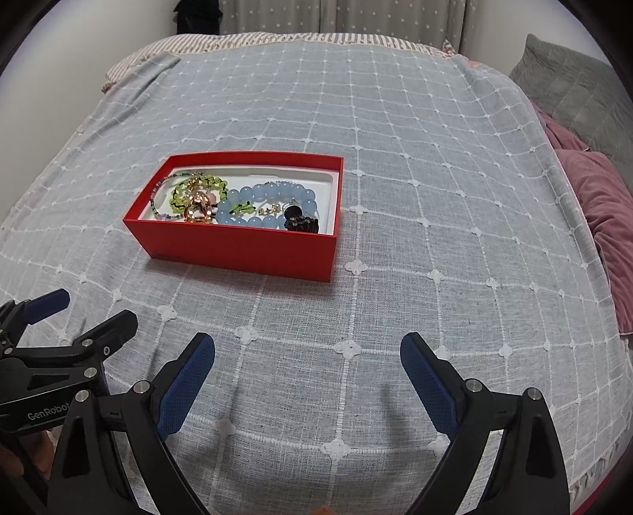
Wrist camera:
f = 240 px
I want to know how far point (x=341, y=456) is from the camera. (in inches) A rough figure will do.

5 in

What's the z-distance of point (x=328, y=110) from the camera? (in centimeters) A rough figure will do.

41 cm

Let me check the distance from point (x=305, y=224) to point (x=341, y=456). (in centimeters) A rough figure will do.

16 cm

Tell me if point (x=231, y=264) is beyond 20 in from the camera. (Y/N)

N

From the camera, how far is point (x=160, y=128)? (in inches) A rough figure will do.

15 in

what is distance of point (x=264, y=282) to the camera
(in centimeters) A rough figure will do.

20 cm

